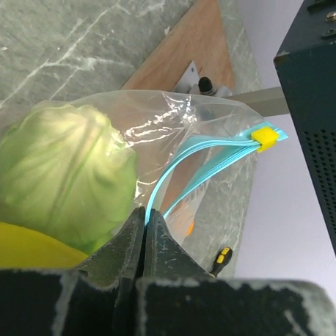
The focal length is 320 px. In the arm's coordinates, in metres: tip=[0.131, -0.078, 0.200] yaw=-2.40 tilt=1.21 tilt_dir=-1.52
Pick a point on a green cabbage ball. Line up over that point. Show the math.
Green cabbage ball: pixel (61, 176)
Spot straight below the gripper: (10, 196)
Offset right in the picture ≈ 0.021 m
Offset up in the picture ≈ 0.013 m
Picture right, in the arm's axes = (cos(yaw), sin(yaw)) = (cos(-2.40), sin(-2.40)) = (-0.737, -0.675)
Picture up, in the arm's axes = (-sin(yaw), cos(yaw)) = (0.675, -0.737)
Move = offset right × picture right + offset up × picture up = 0.021 × (-0.737, -0.675) + 0.013 × (0.675, -0.737) = (-0.007, -0.024) m
Target = tip + move = (0.131, -0.078) + (-0.007, -0.024) = (0.124, -0.102) m
Length of the move = √((-0.007)² + (-0.024)²) = 0.025 m
Lined up before moving (within 0.02 m)? 0.025 ≥ 0.02, so no
